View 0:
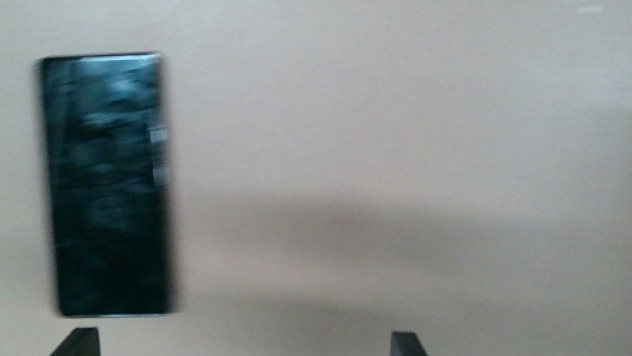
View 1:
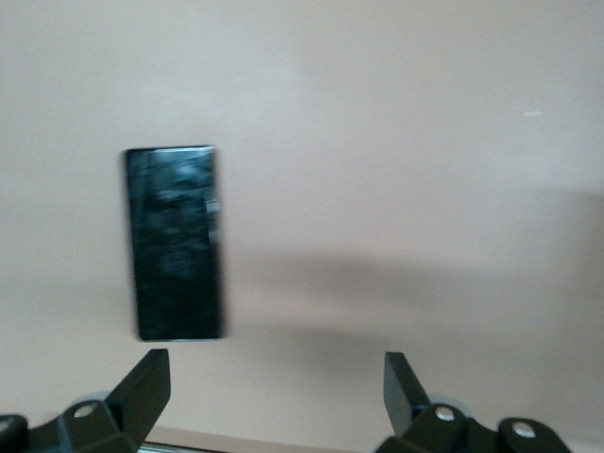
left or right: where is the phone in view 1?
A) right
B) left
B) left

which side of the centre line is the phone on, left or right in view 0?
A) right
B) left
B) left

